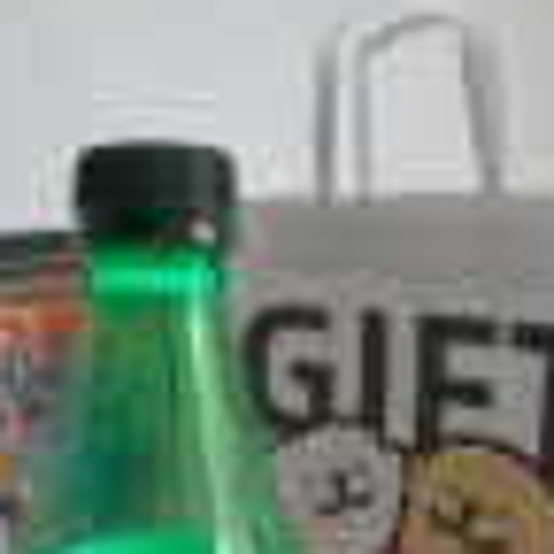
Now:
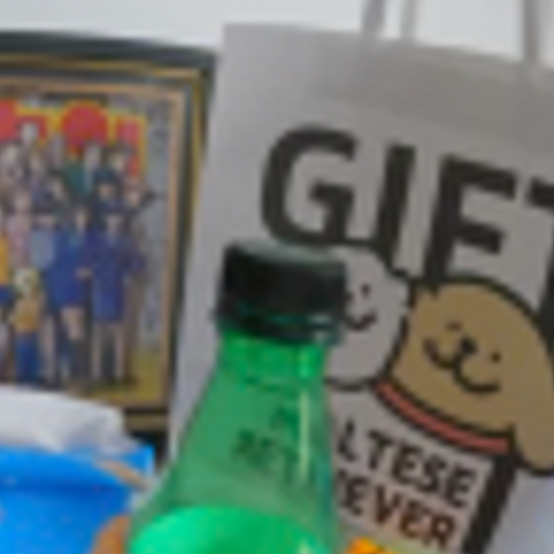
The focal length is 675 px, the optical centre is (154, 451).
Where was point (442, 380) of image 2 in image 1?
[450, 546]
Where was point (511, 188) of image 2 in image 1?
[493, 335]
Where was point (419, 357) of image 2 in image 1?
[424, 526]
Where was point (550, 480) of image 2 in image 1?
out of view
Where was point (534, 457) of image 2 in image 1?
out of view
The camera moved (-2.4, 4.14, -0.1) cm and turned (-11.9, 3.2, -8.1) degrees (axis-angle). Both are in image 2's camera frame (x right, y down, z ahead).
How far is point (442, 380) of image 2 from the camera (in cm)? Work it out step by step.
Same point in image 1: (450, 546)
Lens distortion: too large to triangulate
Estimated depth ≈ 35.6 cm
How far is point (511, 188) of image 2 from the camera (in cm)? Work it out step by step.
Same point in image 1: (493, 335)
Lens distortion: too large to triangulate
Estimated depth ≈ 29.7 cm
